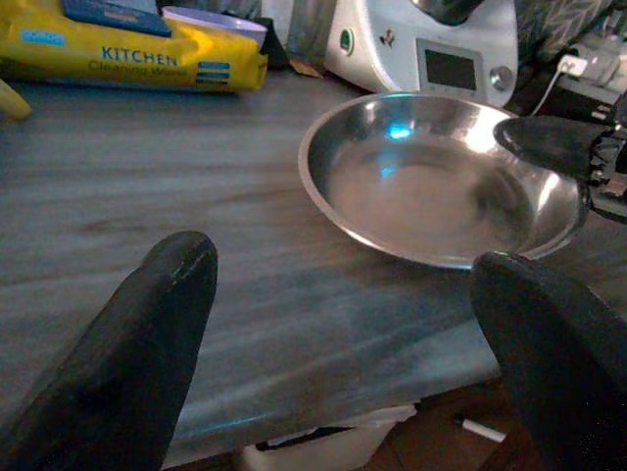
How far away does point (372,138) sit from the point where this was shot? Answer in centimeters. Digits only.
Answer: 29.8
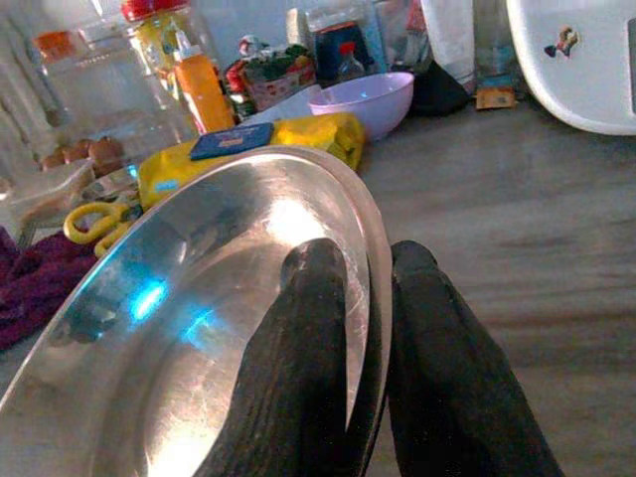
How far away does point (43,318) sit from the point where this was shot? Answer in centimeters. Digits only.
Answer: 32.0
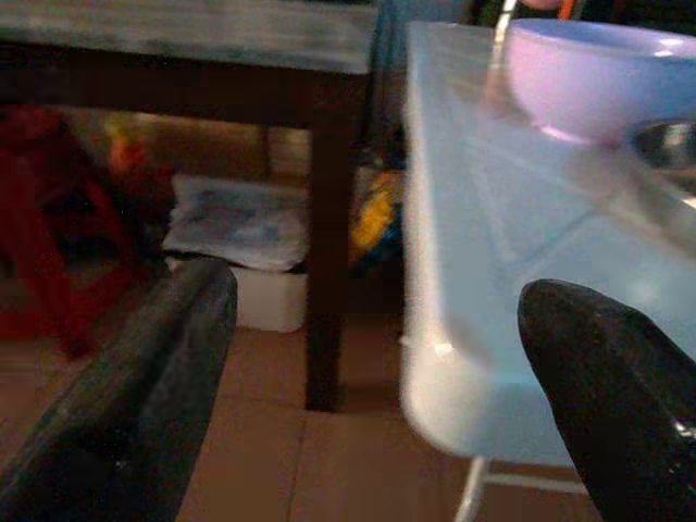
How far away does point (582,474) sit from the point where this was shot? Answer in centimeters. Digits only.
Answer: 7.7
